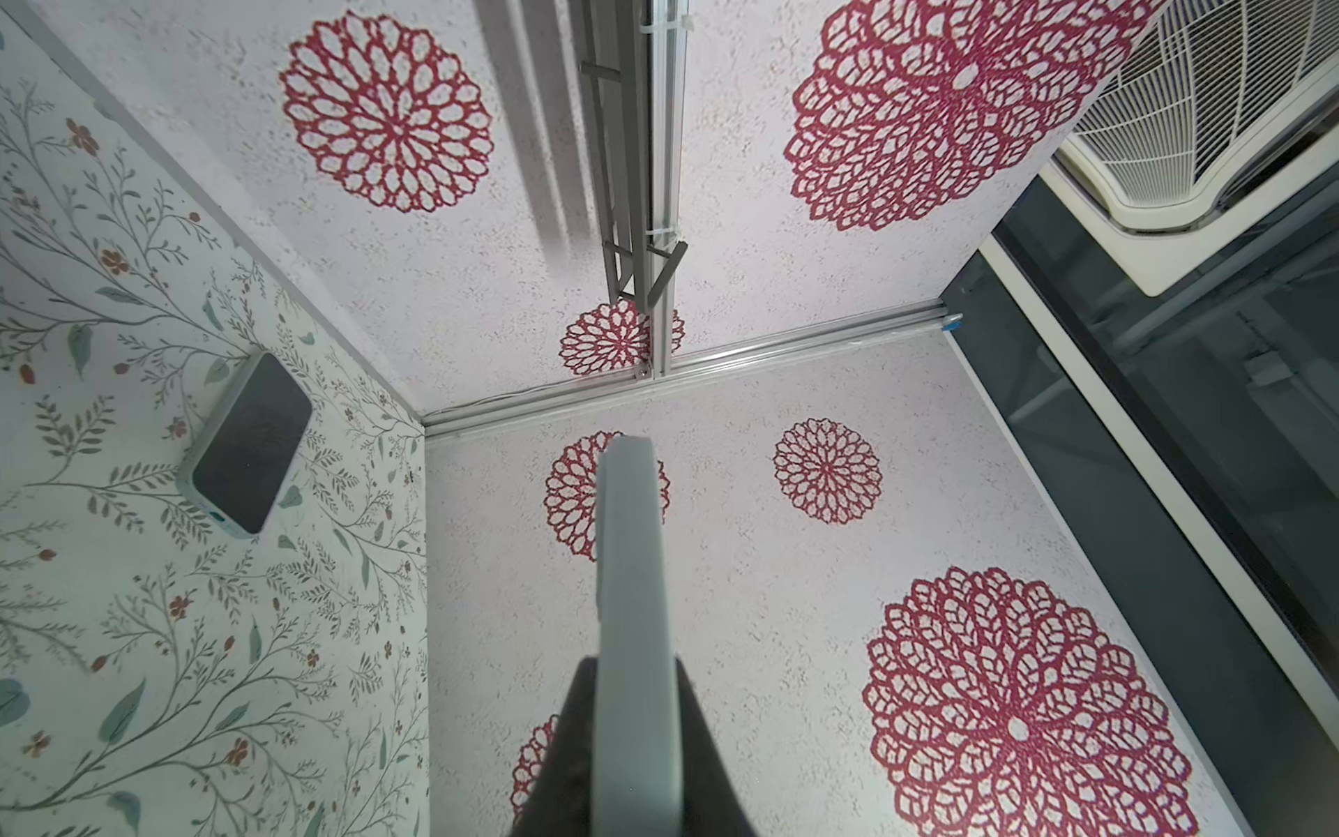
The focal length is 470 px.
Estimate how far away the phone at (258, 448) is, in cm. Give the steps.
Actual span ≈ 7.3 cm
Edges: (209, 419), (289, 467)
Apparent span = √((289 − 209)² + (467 − 419)²) = 93 px
Depth = focal length × actual span ÷ apparent span = 470 × 7.3 ÷ 93 = 36.9 cm
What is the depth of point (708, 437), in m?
0.81
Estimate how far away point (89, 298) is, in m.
0.29
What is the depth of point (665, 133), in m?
0.45
